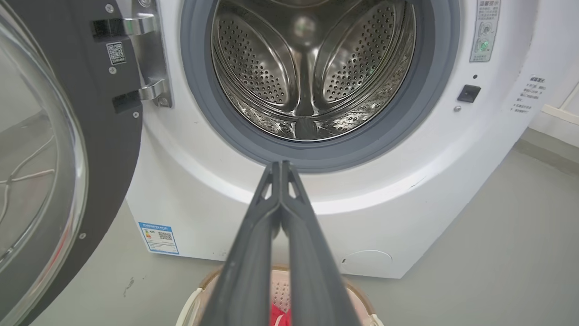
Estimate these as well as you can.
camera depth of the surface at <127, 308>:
478 mm
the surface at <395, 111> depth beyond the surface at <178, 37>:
80 mm
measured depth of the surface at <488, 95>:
304 mm
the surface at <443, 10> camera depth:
248 mm
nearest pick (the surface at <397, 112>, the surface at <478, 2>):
the surface at <478, 2>
